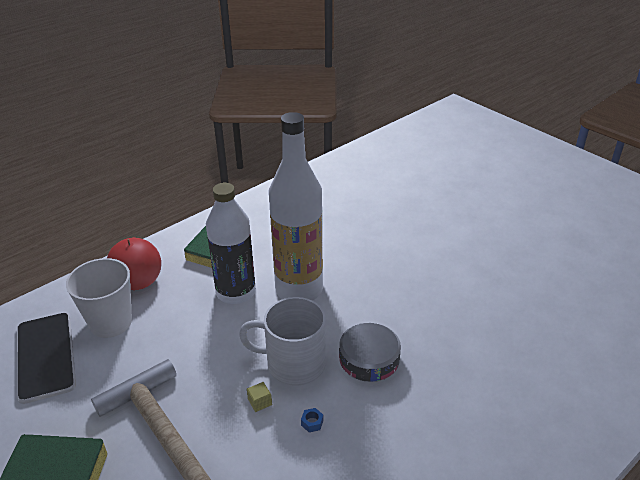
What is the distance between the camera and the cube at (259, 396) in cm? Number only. 85.6
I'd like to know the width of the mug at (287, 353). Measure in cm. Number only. 9.5
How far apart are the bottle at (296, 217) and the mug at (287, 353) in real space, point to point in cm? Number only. 18.9
